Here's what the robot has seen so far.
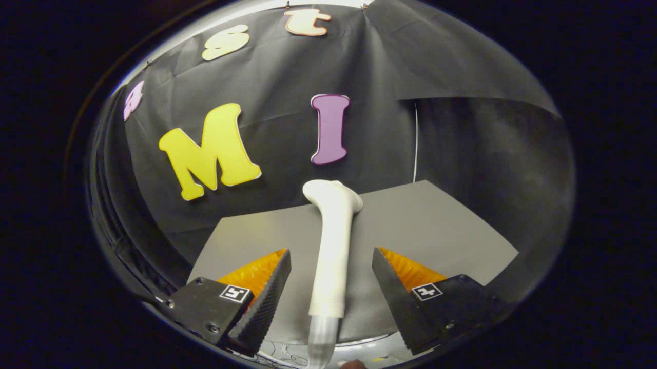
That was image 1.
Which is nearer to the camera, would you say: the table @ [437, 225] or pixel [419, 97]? the table @ [437, 225]
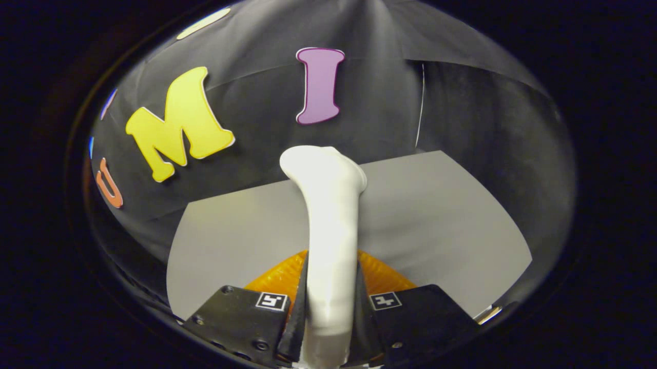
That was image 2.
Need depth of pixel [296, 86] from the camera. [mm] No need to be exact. 362mm
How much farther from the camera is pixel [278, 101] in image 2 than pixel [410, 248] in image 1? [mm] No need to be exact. 196mm
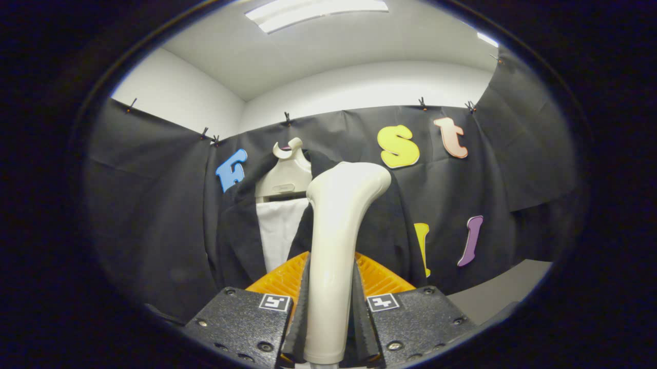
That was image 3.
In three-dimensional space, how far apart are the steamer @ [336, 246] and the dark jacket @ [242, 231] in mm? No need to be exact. 217mm
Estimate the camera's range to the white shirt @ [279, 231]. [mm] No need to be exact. 257mm
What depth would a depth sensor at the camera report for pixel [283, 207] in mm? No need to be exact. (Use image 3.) 267mm
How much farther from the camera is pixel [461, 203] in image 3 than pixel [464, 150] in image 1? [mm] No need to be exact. 226mm
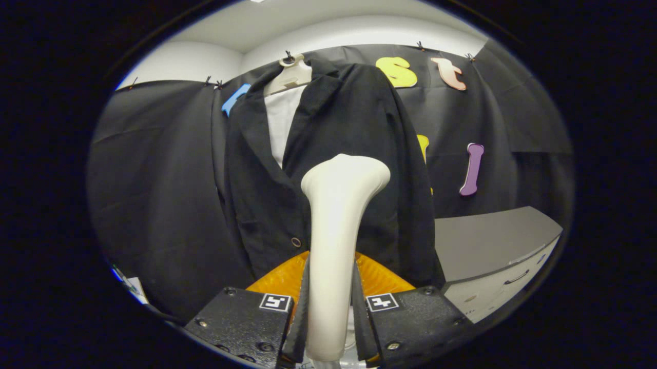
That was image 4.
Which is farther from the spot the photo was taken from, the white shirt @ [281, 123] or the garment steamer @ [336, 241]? the white shirt
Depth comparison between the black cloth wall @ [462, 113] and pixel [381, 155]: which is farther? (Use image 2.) pixel [381, 155]
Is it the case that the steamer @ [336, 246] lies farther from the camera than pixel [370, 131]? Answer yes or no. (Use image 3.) no
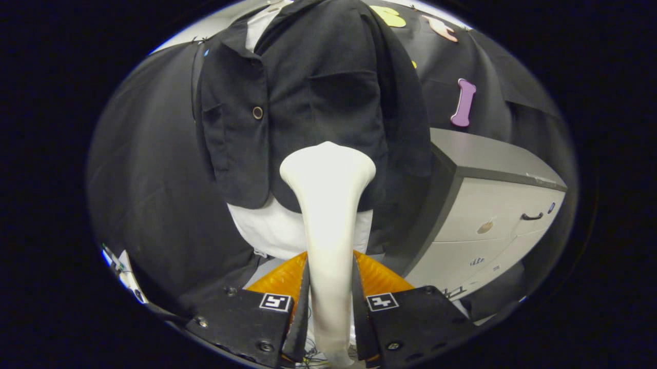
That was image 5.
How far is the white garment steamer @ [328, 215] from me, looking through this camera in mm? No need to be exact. 128mm
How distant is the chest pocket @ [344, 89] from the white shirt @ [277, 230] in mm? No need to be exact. 341mm
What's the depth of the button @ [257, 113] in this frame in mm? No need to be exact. 231mm
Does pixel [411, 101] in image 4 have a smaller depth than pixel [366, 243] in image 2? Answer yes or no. no
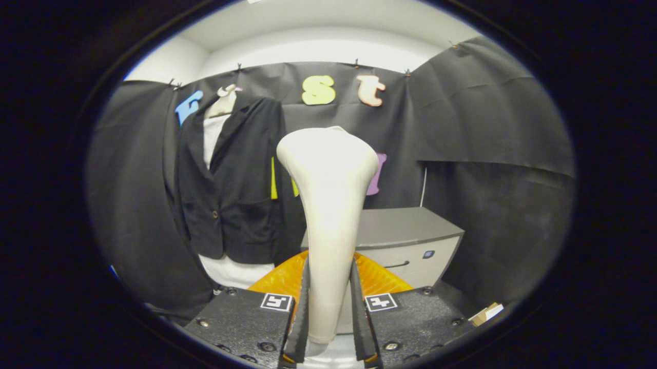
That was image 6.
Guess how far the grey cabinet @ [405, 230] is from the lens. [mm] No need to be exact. 496mm
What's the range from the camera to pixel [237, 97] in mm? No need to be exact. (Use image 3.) 1520mm
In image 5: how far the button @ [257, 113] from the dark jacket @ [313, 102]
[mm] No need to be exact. 100mm
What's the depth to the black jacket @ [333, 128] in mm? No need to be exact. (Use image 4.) 267mm
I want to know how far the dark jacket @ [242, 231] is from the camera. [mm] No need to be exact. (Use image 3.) 252mm
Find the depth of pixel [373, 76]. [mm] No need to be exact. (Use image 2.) 354mm
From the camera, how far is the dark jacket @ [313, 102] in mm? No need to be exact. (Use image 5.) 214mm
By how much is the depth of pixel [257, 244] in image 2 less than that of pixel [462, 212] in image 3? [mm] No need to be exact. 425mm
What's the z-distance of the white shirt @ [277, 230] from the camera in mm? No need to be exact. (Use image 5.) 345mm
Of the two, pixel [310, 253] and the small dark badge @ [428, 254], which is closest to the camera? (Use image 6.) pixel [310, 253]
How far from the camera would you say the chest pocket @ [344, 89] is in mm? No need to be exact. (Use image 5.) 199mm
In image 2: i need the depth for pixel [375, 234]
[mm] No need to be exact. 149mm
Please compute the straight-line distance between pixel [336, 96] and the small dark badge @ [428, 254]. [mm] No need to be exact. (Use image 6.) 1009mm
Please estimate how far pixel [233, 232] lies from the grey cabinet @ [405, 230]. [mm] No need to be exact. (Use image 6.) 558mm
